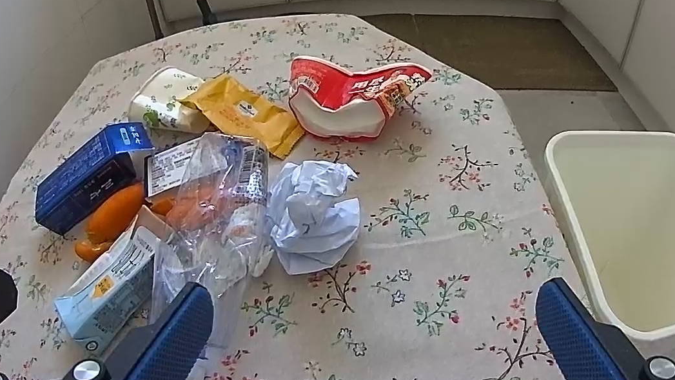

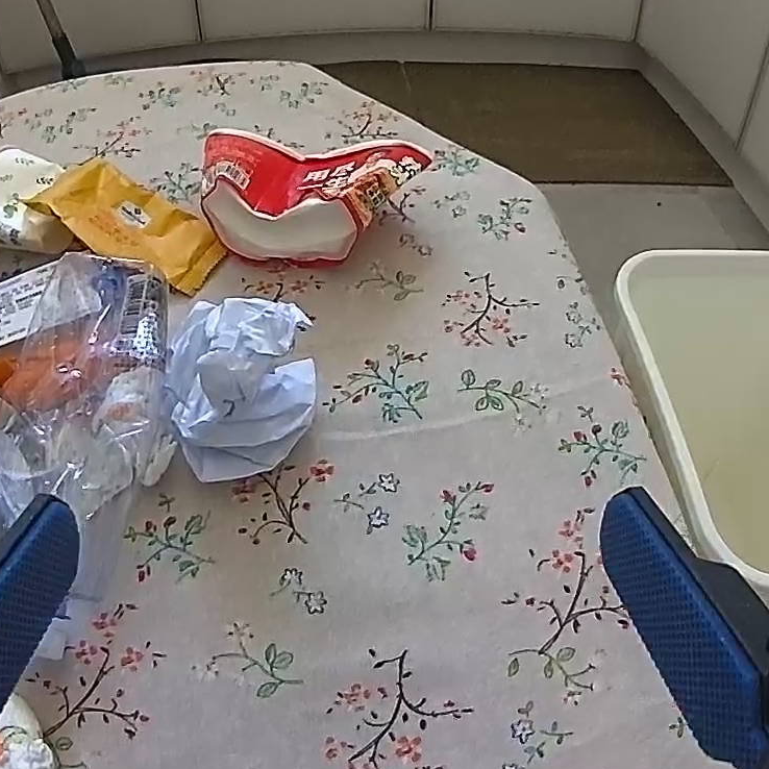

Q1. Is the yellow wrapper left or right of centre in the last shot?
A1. left

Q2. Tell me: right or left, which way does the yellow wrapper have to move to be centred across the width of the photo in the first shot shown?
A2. right

